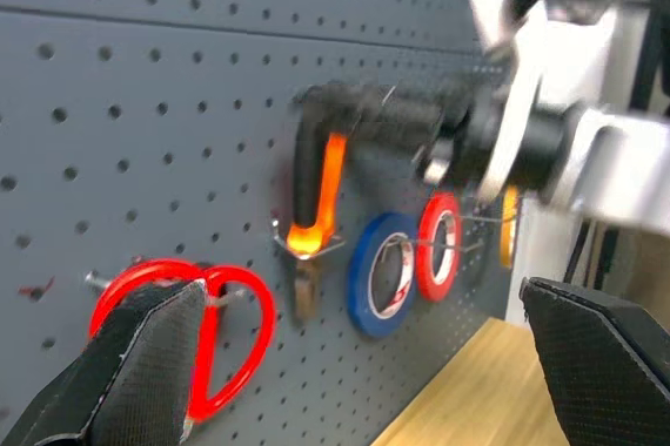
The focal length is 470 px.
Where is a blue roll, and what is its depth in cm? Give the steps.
Pixel: (390, 227)
Endpoints: (380, 336), (383, 214)
Size in the image = √((383 - 380)² + (336 - 214)²) = 122 px
Real size ≈ 11.0 cm
Distance = focal length · real size / size in the image = 470 · 11.0 / 122 = 42.4 cm
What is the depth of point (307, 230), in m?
0.28
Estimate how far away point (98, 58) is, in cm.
19.6
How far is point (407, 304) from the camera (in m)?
0.45
